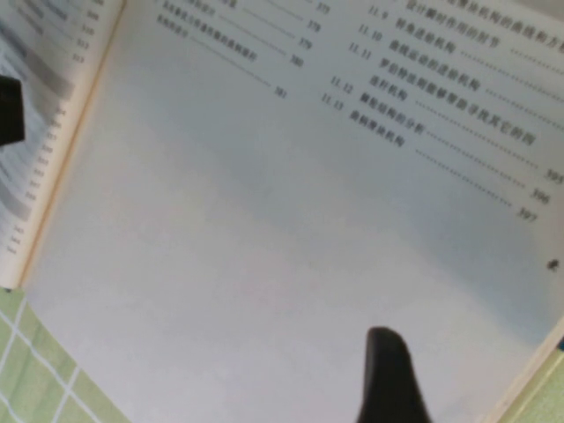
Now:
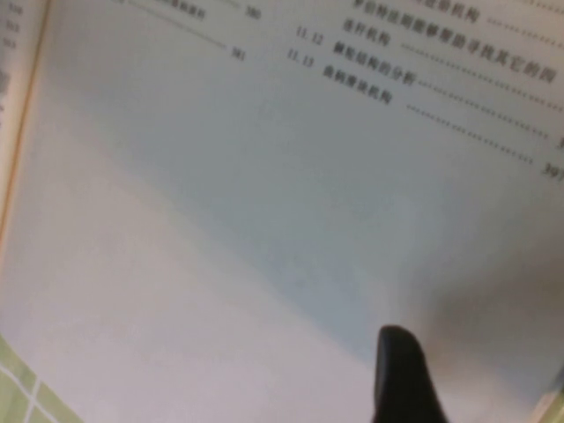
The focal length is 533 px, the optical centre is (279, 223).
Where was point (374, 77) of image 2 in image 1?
[392, 124]
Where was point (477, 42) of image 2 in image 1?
[476, 107]
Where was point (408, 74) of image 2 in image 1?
[419, 125]
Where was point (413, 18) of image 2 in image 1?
[427, 82]
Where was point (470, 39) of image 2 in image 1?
[470, 103]
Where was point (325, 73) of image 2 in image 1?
[352, 116]
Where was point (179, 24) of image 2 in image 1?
[232, 62]
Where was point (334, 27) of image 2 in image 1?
[362, 81]
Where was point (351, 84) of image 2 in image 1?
[372, 127]
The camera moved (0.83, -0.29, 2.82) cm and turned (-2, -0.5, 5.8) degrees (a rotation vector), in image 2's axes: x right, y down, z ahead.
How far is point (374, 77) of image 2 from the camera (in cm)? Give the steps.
Match in image 1: (392, 124)
Lens distortion: small
Corrected for the turn = (392, 124) rotated by (2, 0.5, -5.8) degrees = (386, 93)
Shift in y = 93 − 77 = 16 px
Pixels from centre = 93 − 223 = -130 px
Depth = (focal length × move down − pixels from centre × move ahead) / shift = (533 × (-0.29) − (-130) × 2.82) / 16 = (-154.57 − (-366.6)) / 16 = 212.03 / 16 = 13.3 cm
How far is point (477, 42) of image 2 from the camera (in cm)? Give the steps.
Match in image 1: (476, 107)
Lens distortion: small
Corrected for the turn = (476, 107) rotated by (2, 0.5, -5.8) degrees = (469, 67)
Shift in y = 67 − 42 = 25 px
Pixels from centre = 67 − 223 = -156 px
Depth = (focal length × move down − pixels from centre × move ahead) / shift = (533 × (-0.29) − (-156) × 2.82) / 25 = (-154.57 − (-439.92)) / 25 = 285.35 / 25 = 11.4 cm
